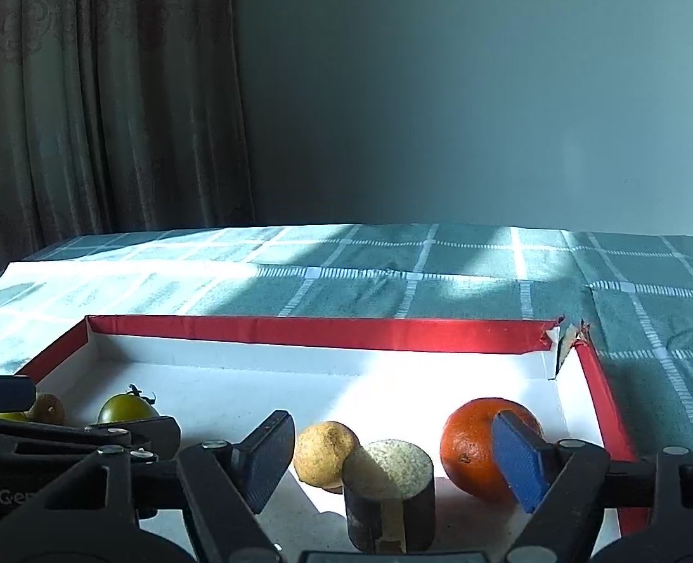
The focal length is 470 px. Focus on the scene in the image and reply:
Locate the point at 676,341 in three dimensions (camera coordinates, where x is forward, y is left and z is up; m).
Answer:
(0.260, -0.220, -0.038)

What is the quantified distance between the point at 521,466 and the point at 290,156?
1.199 m

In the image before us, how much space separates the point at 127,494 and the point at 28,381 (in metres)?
0.154

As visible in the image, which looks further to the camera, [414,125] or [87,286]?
[414,125]

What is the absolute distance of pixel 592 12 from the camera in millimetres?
733

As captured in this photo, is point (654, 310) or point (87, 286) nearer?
point (654, 310)

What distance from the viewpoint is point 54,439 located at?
118 mm

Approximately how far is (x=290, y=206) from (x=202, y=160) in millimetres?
275

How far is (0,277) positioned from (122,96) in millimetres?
536

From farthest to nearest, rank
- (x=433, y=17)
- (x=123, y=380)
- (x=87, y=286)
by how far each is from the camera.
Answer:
(x=433, y=17), (x=87, y=286), (x=123, y=380)

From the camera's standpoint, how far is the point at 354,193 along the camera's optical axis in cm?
116.9

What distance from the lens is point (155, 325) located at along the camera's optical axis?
29.3 centimetres

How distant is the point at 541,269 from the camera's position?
1.302 ft

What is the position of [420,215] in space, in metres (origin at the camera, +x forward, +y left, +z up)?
(1.101, -0.173, 0.157)

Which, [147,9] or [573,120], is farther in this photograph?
[147,9]

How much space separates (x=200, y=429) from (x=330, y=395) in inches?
2.84

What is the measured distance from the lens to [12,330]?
1.224ft

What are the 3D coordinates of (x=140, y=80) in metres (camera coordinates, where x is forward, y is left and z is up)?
(0.932, 0.473, 0.455)

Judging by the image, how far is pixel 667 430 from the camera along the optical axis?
0.189 m

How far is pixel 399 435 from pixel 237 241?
1.264 feet

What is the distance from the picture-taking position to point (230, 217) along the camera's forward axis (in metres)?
1.319

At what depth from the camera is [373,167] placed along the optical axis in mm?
1119

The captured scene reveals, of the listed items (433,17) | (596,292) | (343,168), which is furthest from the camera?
(343,168)
